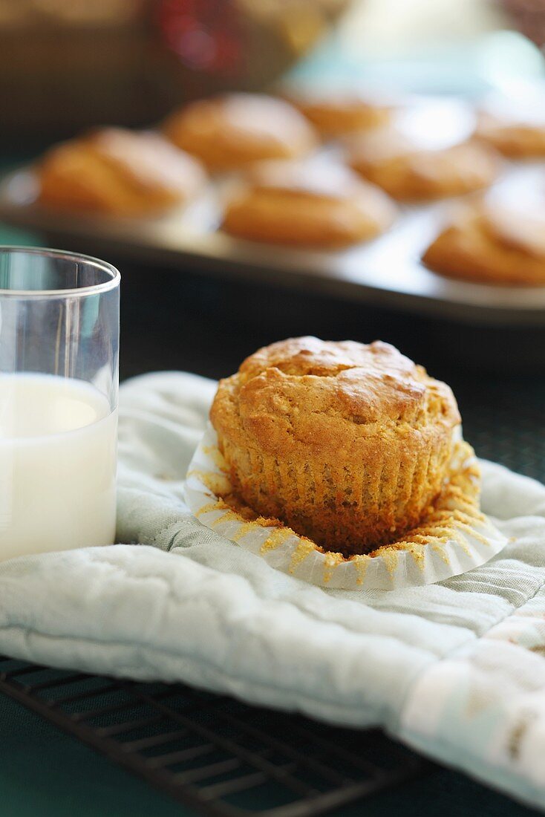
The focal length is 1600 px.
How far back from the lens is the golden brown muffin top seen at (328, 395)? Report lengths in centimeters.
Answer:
Depth: 44.1 centimeters.
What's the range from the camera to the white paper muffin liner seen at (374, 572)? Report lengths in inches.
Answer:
Around 16.9 inches.
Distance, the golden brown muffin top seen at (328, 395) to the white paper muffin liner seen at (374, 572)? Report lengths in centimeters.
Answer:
Straight line: 5.1 centimeters.
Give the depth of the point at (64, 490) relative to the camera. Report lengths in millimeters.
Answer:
About 434 millimeters.
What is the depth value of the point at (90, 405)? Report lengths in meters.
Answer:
Looks like 0.441 meters.
